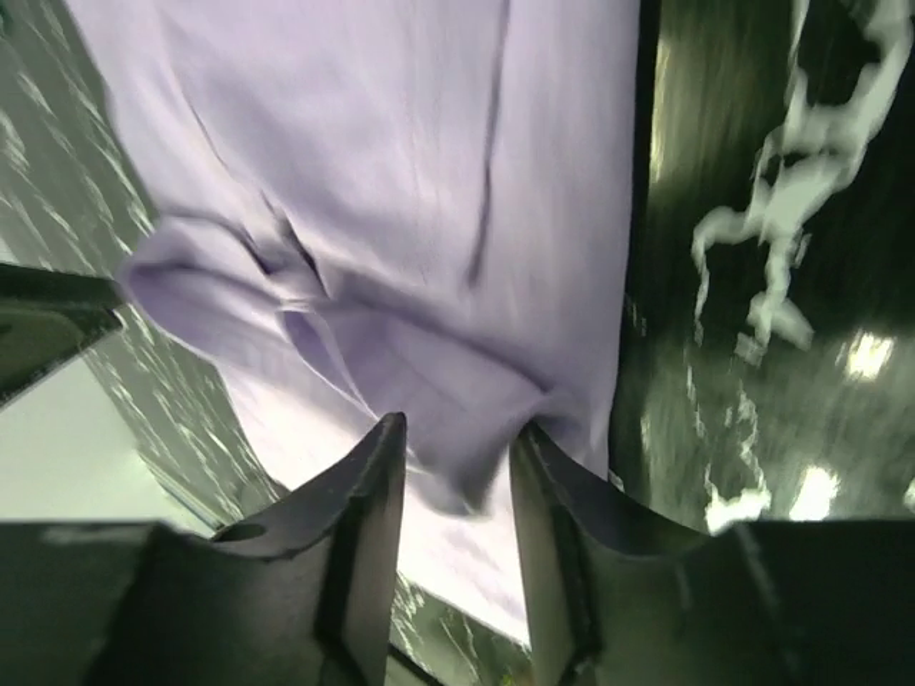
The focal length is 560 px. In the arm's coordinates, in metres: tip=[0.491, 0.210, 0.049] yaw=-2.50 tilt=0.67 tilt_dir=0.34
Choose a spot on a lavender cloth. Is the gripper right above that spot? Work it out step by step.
Lavender cloth: pixel (436, 146)
Spot straight below the gripper: (502, 377)
Offset right in the image ≈ -0.027 m
Offset up in the image ≈ 0.059 m
Image right, in the arm's axes = (cos(yaw), sin(yaw)) = (cos(-2.50), sin(-2.50)) = (-0.801, -0.598)
Image up, in the arm's axes = (-sin(yaw), cos(yaw)) = (0.598, -0.801)
Move = offset right × image right + offset up × image up = -0.027 × (-0.801, -0.598) + 0.059 × (0.598, -0.801) = (0.057, -0.031) m
Goal = tip + move = (0.491, 0.210) + (0.057, -0.031) = (0.548, 0.179) m
Distance to move = √(0.057² + (-0.031)²) = 0.065 m
Lined up (within 0.02 m)? 0.065 ≥ 0.02, so no
